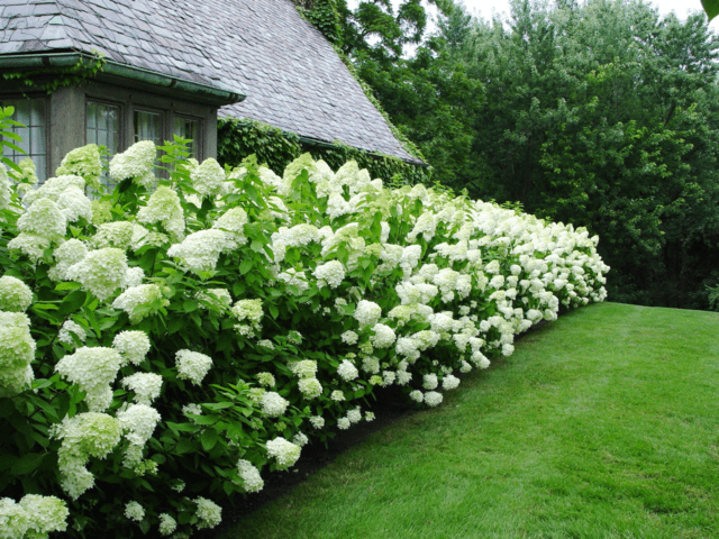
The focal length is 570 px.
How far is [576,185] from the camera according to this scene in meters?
25.1

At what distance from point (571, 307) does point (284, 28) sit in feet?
32.6

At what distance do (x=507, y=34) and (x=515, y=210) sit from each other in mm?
24041

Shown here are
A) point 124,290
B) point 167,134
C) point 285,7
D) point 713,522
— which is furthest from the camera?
point 285,7

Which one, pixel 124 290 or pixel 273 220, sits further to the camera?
pixel 273 220

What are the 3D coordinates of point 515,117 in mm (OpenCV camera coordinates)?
(7345, -7186, 27109)

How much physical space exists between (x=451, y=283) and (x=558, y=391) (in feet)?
6.64

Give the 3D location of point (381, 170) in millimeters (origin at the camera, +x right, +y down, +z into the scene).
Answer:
(494, -2240, 12938)

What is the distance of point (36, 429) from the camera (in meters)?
2.10

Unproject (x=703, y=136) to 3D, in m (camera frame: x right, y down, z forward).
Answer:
(15.11, -5.84, 25.20)

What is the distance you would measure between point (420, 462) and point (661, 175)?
79.1 ft

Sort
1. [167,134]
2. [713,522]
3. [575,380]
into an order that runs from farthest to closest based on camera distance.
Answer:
[167,134] → [575,380] → [713,522]

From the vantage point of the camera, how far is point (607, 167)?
83.9 ft

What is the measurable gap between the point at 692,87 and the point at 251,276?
28.5m

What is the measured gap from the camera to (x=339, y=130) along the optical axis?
12.1 m

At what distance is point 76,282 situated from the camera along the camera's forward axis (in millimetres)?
2359

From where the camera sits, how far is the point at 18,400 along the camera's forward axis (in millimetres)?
1910

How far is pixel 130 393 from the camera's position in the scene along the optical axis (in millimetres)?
2539

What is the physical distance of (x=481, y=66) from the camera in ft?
91.4

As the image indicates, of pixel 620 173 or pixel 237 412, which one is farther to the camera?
pixel 620 173

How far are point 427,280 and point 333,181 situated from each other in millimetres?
1343

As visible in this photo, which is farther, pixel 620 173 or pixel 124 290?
pixel 620 173

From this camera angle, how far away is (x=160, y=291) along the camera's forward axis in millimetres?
2447
